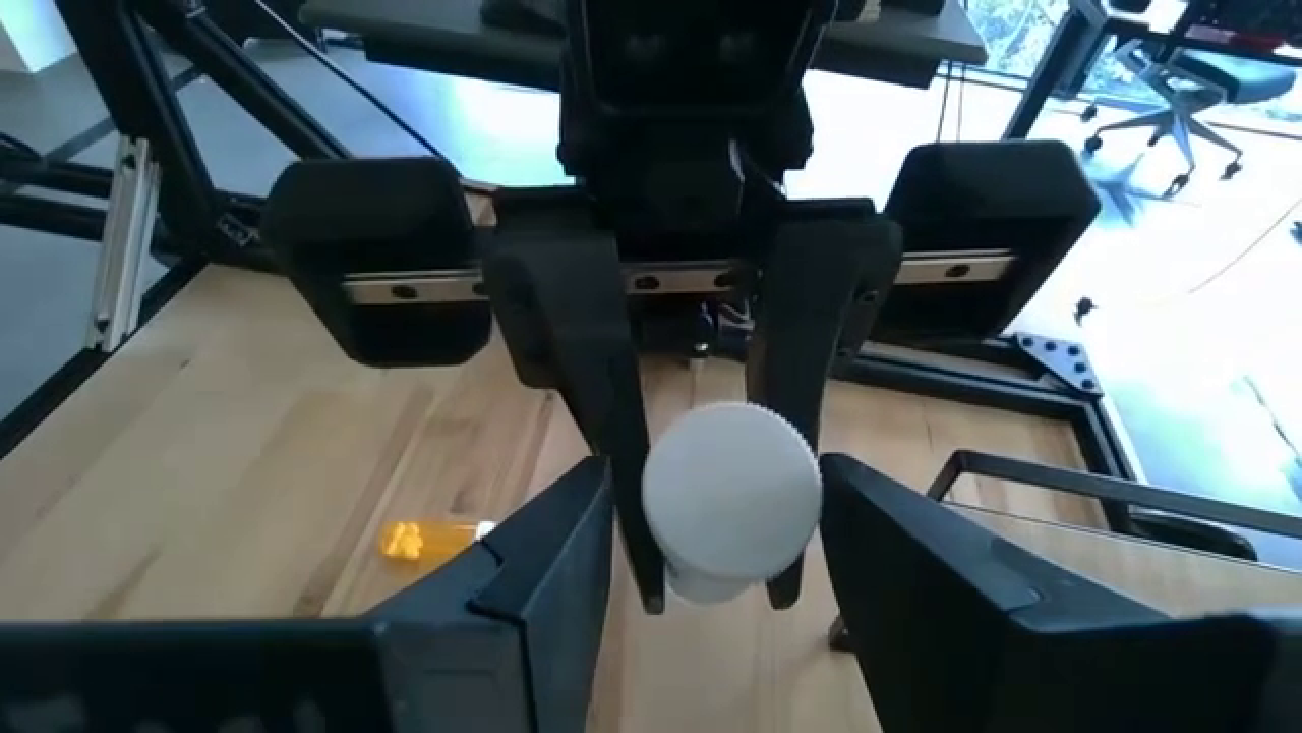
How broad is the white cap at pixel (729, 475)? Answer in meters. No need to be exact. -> 0.03 meters
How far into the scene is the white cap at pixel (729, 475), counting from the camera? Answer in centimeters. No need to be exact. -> 10 centimeters
